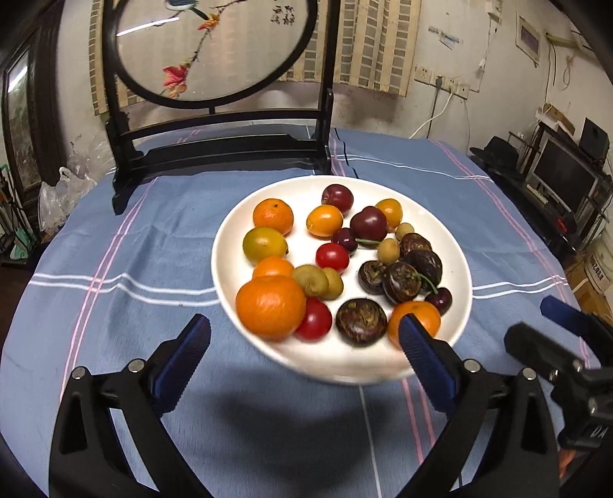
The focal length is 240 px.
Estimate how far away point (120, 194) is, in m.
0.283
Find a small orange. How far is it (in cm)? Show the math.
Location: (271, 213)
Opposite edges: (254, 209), (293, 221)
Apparent size = sqrt((293 - 254)^2 + (221 - 209)^2) = 41 px
Real size ≈ 4.3 cm
Depth = focal length * real size / apparent size = 240 * 4.3 / 41 = 25.2 cm
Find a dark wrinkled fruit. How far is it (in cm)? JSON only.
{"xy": [360, 318], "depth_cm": 16.4}
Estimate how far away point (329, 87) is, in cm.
28.0
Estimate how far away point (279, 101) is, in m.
0.852
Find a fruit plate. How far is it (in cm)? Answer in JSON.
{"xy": [330, 360], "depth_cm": 16.0}
